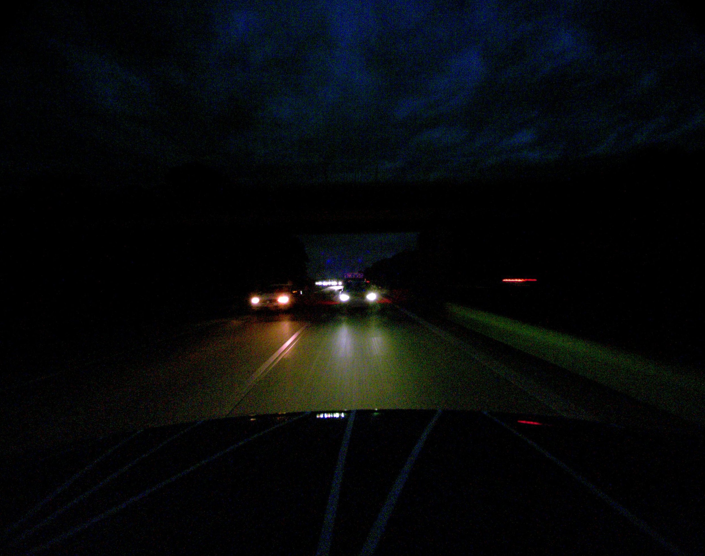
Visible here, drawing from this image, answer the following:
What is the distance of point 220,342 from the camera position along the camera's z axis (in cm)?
720

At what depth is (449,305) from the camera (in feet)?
30.1

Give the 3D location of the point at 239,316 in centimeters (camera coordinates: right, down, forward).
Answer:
(-558, 191, 1264)

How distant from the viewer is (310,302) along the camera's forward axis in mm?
19735

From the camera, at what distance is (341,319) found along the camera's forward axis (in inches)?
415

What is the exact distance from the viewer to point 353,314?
11682 millimetres

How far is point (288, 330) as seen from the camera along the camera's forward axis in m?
8.59

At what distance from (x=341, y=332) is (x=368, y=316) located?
10.0 ft

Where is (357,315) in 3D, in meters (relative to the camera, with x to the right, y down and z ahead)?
(0.20, 1.66, 11.20)

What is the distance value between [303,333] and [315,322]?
2.12 m

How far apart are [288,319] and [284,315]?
1543 millimetres

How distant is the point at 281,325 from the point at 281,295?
3.99 metres

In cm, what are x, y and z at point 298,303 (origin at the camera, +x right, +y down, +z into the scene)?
(-320, 153, 1522)

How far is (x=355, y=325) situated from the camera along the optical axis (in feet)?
29.8

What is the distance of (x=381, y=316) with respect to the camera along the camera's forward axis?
35.1ft

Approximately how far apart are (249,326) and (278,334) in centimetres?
237

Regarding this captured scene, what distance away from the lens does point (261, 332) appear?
8526 mm

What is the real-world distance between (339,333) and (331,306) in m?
8.37
